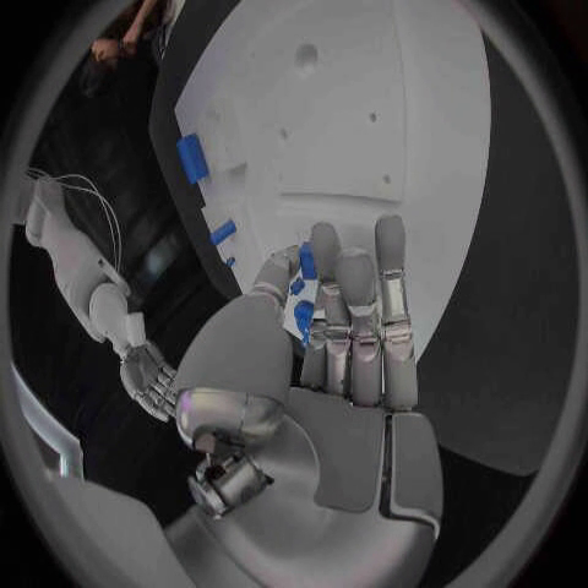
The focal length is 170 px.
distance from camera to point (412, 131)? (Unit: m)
0.064 m
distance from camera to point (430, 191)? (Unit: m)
0.075 m
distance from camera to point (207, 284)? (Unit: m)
1.305 m
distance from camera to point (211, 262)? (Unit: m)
0.499 m
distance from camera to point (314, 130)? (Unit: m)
0.093 m
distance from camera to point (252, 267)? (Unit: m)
0.270 m
